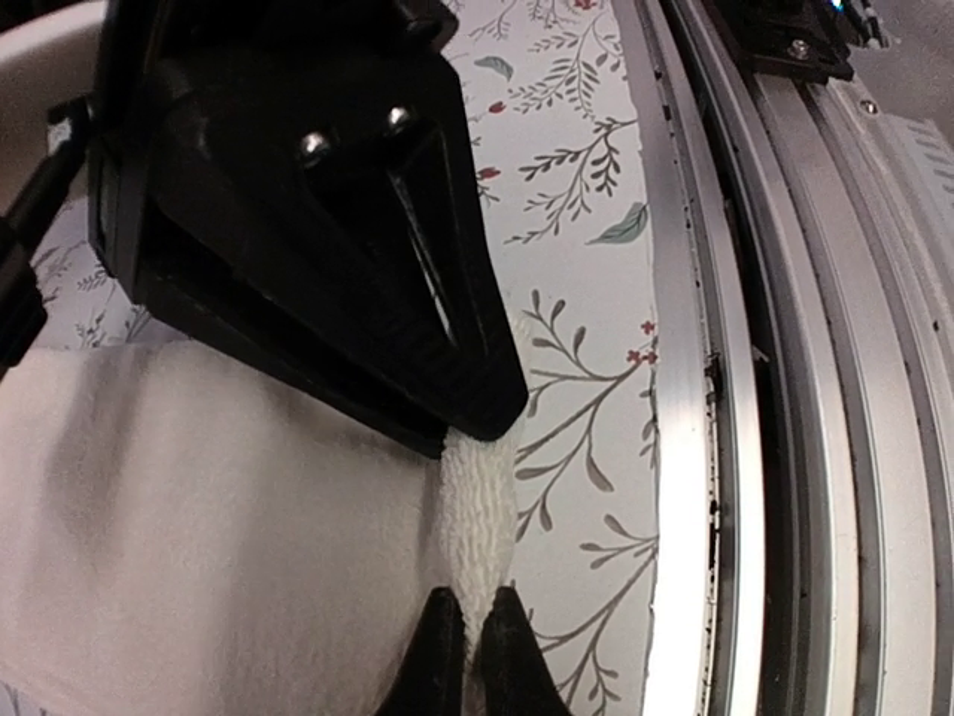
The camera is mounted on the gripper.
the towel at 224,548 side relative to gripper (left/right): left
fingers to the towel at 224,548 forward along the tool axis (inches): 1.0
